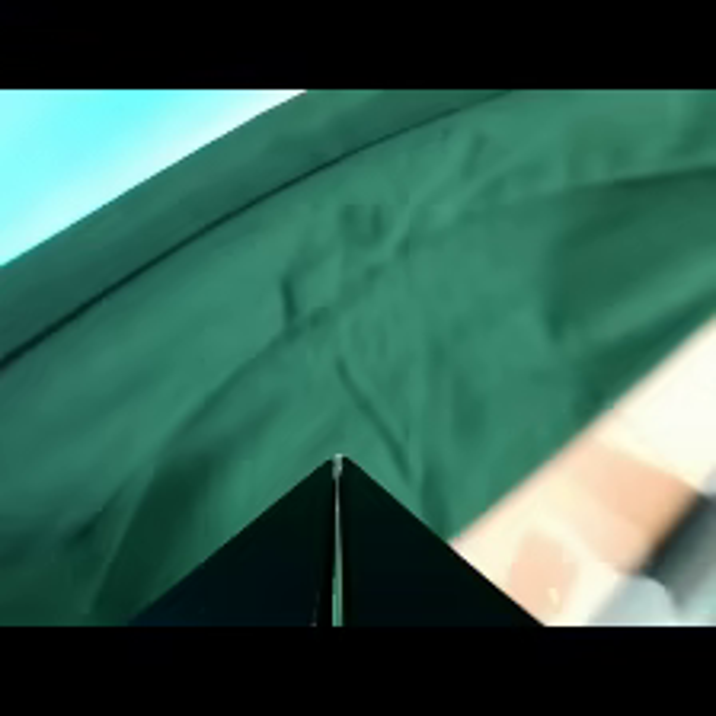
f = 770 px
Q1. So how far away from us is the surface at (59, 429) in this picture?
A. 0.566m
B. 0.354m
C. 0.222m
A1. C

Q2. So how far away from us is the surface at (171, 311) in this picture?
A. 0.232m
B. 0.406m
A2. A

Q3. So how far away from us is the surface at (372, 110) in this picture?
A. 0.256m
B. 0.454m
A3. A

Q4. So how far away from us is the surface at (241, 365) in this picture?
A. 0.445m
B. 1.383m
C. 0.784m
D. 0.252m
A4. D

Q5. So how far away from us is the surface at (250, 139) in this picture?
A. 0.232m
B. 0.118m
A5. A

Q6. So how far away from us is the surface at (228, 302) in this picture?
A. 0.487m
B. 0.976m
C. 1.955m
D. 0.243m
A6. D

